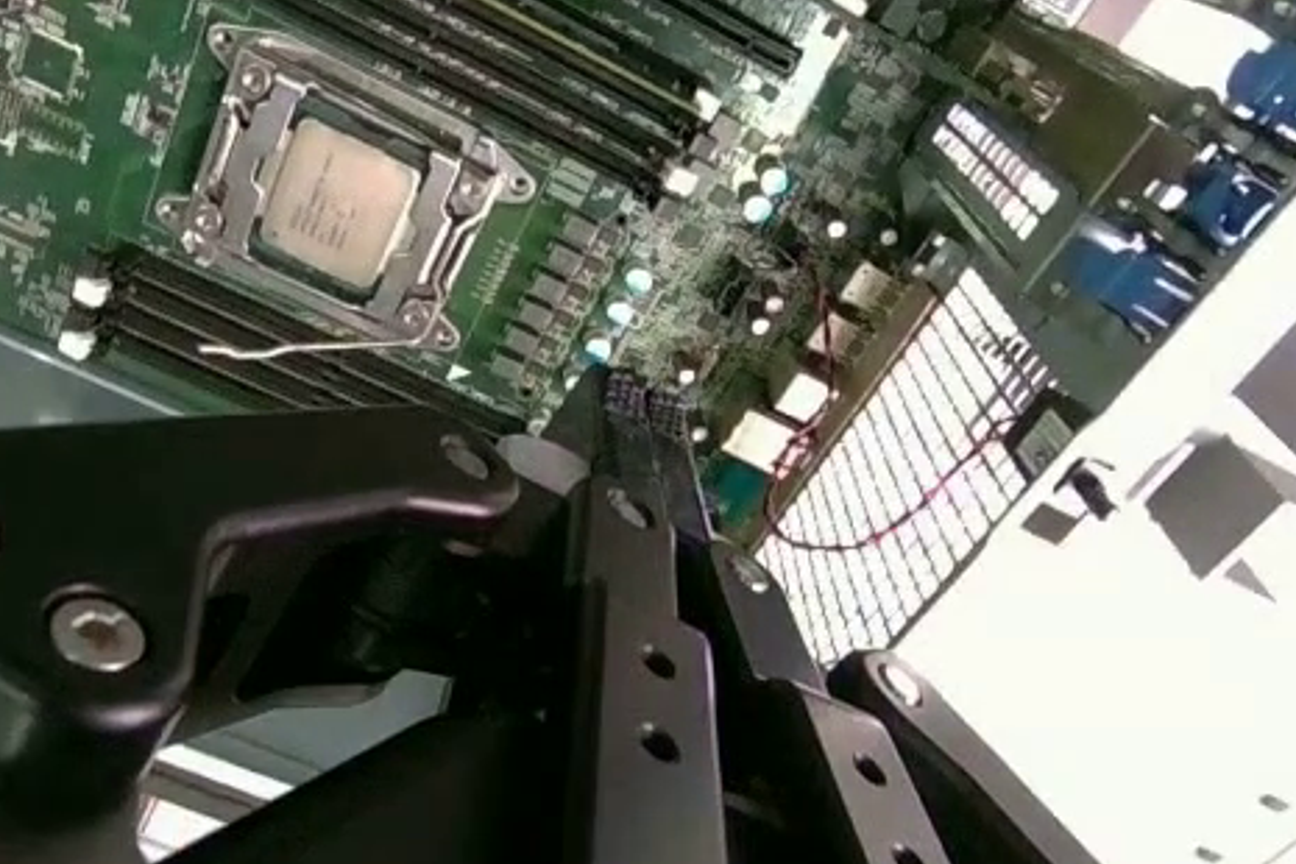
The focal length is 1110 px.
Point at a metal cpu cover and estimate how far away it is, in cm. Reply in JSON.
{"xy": [346, 196], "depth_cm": 33.1}
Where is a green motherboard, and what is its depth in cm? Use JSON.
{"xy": [266, 121], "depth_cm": 32.0}
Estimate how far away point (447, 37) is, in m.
0.308
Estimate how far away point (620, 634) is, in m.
0.094
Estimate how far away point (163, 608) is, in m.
0.076
